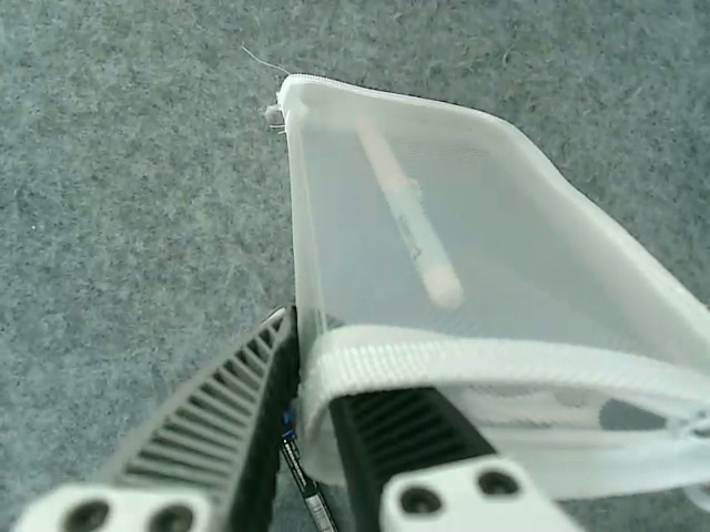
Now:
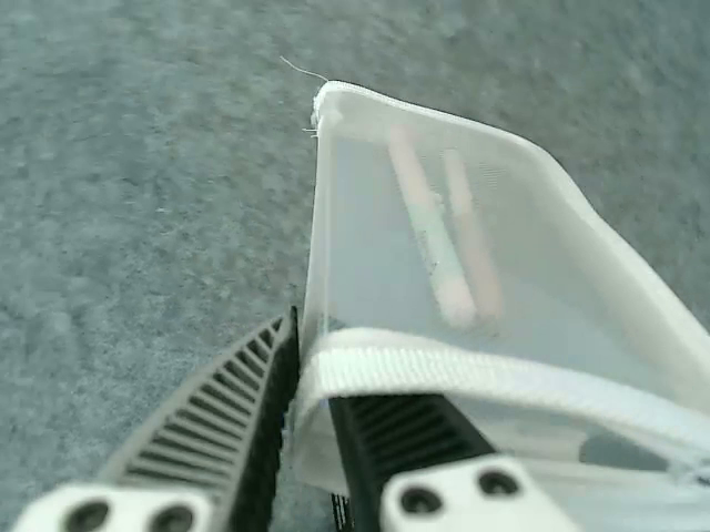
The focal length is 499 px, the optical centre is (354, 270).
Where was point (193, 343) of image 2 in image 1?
[115, 354]
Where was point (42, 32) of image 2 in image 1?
out of view
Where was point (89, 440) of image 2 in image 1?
[39, 472]
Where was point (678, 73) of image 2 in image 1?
out of view
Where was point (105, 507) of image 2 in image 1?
on the gripper
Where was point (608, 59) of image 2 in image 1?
out of view
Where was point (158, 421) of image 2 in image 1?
on the gripper
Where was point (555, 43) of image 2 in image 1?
out of view
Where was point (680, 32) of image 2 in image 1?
out of view
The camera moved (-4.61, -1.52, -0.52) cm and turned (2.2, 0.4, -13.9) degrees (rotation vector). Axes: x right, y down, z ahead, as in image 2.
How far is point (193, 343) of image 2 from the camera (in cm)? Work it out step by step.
Same point in image 1: (115, 354)
Lens distortion: small
Corrected for the turn = (115, 354) rotated by (-2.2, -0.4, 13.9) degrees = (94, 313)
Shift in x = 94 − 193 = -99 px
Pixels from centre = 94 − 354 = -260 px
Depth = (focal length × move right − pixels from centre × move ahead) / shift = (499 × (-4.61) − (-260) × (-0.52)) / (-99) = (-2300.39 − 135.2) / (-99) = -2435.59 / (-99) = 24.6 cm
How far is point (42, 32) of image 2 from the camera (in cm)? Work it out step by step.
Same point in image 1: out of view, so can't triangulate
Depth by eye ≈ 24.3 cm
